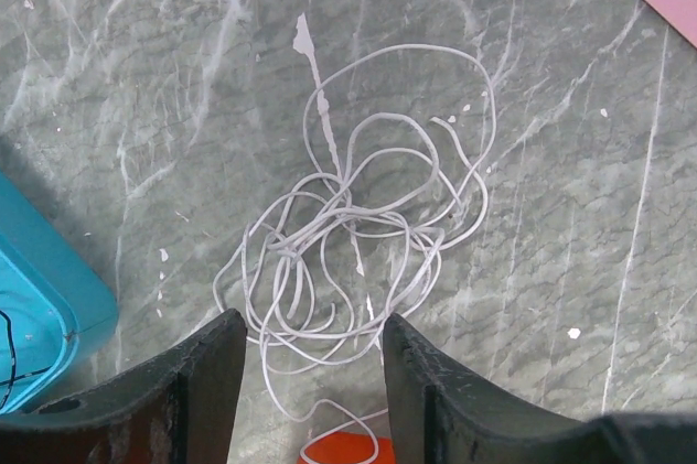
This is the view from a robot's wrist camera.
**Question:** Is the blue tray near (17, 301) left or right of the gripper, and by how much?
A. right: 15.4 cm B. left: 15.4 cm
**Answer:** B. left: 15.4 cm

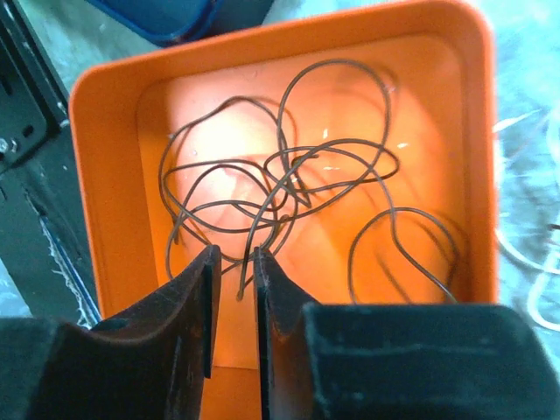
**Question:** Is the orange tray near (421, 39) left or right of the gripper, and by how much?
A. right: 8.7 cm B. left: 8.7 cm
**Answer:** A. right: 8.7 cm

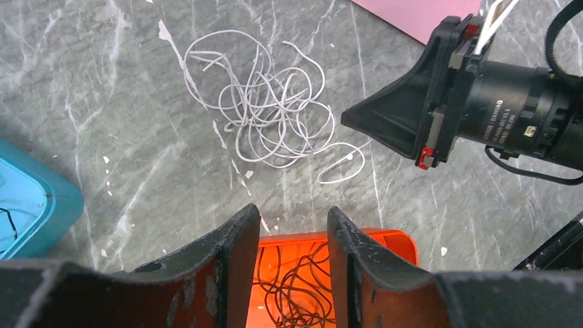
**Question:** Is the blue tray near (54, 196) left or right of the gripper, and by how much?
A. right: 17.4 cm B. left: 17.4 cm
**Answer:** B. left: 17.4 cm

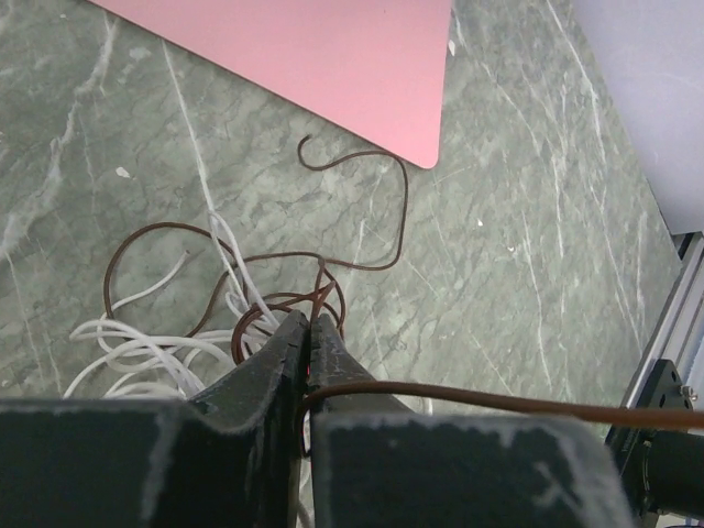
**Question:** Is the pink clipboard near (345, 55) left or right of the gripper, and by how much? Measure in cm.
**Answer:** Right: 1.3 cm

